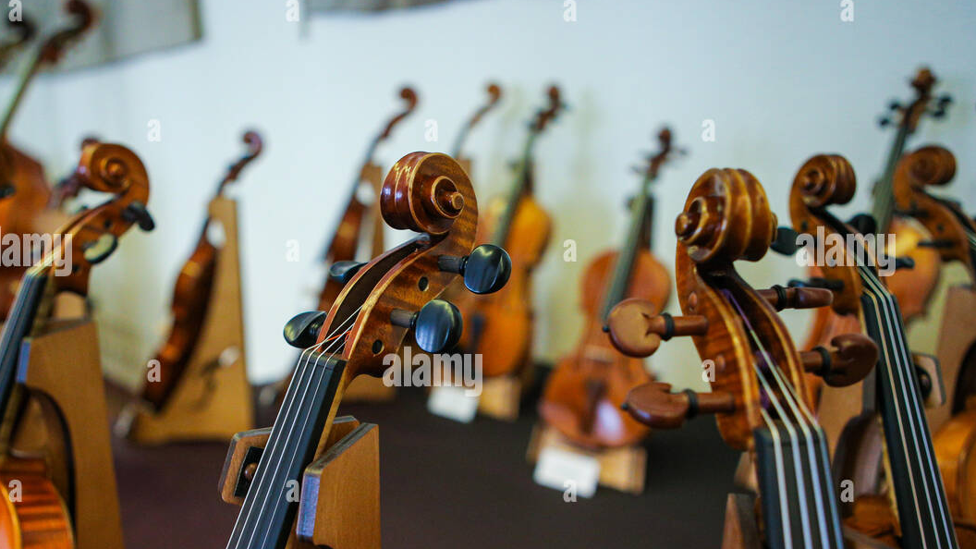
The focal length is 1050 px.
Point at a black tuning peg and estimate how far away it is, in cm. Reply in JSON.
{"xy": [481, 268], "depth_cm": 44.9}
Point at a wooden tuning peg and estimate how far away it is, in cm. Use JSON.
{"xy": [673, 404], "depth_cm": 40.8}
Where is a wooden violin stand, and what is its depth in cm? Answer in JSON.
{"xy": [92, 530], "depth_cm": 63.3}
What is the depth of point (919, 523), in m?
0.507
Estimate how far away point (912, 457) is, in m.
0.520
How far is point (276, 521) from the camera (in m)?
0.450
